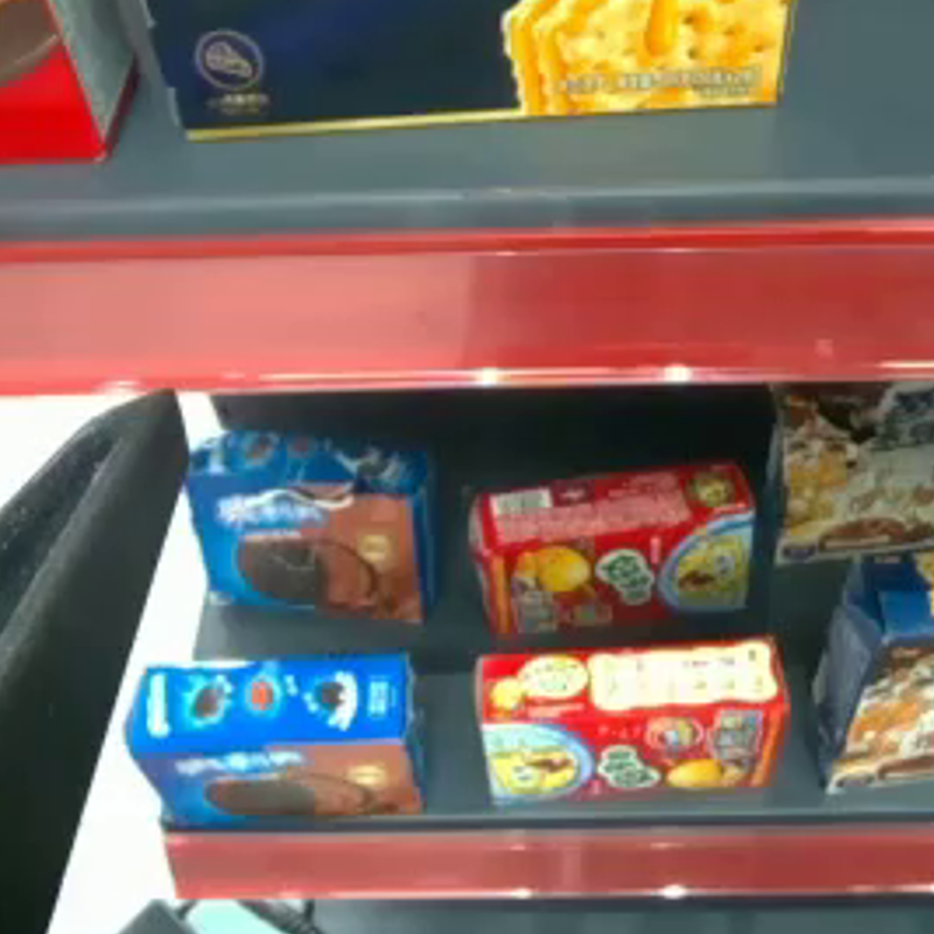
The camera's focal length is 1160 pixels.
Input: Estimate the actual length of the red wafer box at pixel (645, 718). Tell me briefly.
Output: Maybe 153mm.
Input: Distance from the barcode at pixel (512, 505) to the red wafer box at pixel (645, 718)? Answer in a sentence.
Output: That's roughly 130mm.
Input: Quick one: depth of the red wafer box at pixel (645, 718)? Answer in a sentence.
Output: It's roughly 584mm from the lens.
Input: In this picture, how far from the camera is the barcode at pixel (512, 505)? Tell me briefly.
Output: Roughly 609mm.
